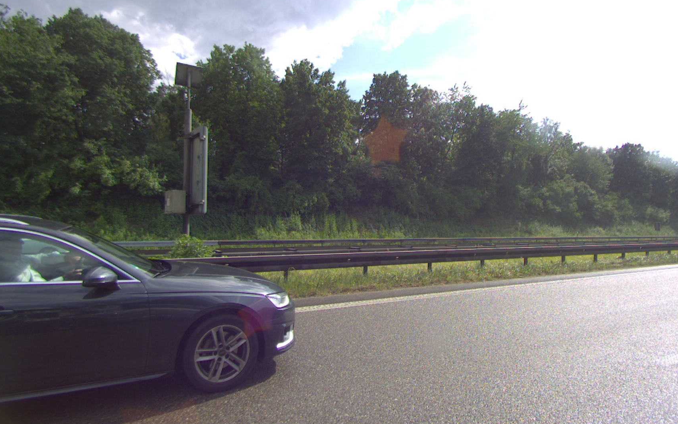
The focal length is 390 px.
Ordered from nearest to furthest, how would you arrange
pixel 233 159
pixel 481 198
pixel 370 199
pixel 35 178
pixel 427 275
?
pixel 427 275 → pixel 35 178 → pixel 233 159 → pixel 370 199 → pixel 481 198

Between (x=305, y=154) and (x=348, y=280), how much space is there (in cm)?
3118

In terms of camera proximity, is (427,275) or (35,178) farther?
(35,178)

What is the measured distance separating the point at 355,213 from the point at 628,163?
68.7 m

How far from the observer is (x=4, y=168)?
28.1 metres

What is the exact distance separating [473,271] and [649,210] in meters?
83.7

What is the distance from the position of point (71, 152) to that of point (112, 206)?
330 inches

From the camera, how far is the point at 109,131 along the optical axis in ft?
107

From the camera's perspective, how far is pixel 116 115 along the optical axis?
1328 inches

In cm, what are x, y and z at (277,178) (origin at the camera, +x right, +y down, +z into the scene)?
(-634, -326, 4046)

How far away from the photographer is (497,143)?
51.3 m

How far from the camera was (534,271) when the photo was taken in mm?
10986

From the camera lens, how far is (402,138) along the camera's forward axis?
49.6 m

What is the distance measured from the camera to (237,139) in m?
43.2

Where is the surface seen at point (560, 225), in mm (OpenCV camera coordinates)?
(31439, 1882, 55522)

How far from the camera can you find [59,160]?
29.3 meters

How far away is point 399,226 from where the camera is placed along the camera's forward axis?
133 ft

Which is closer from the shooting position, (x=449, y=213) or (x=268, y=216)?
(x=268, y=216)

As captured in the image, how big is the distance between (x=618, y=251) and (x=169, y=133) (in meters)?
40.9

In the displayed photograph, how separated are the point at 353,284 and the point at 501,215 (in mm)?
49426

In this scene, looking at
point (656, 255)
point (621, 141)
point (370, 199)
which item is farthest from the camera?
point (621, 141)

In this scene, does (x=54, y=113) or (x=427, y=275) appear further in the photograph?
(x=54, y=113)

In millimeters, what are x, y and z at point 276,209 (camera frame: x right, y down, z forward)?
(-5855, -244, 36447)
